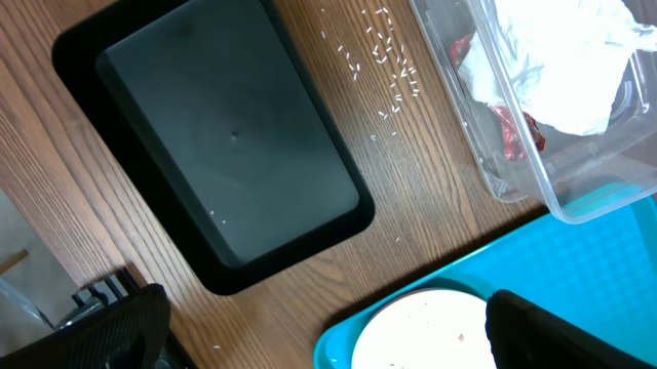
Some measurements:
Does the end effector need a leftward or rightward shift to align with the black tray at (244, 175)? Left.
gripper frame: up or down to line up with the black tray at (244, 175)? Down.
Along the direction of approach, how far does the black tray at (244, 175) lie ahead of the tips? Approximately 9.3in.
